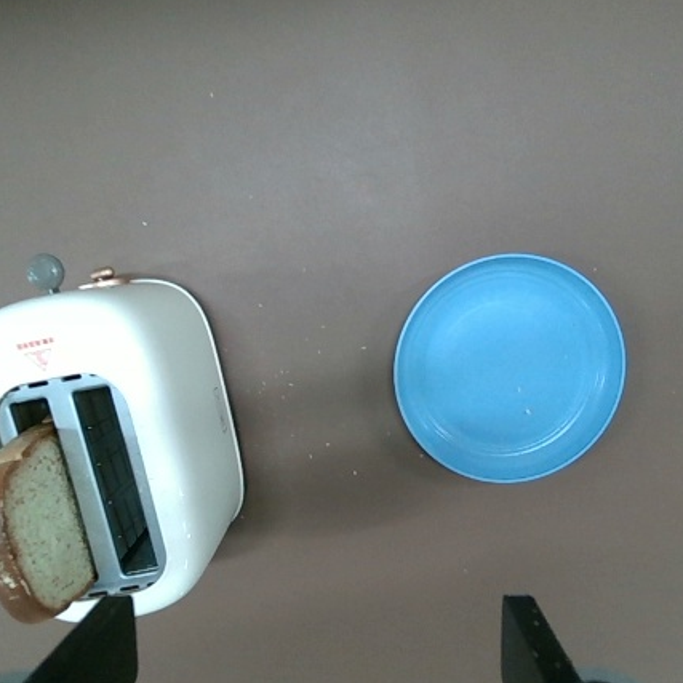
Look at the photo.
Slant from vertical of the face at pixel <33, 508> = 2°
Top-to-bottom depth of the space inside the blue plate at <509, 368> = 0.6 inches
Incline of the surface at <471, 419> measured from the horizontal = 2°
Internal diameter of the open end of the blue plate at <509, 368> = 7.4 inches
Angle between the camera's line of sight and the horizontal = 82°
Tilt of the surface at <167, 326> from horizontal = 89°
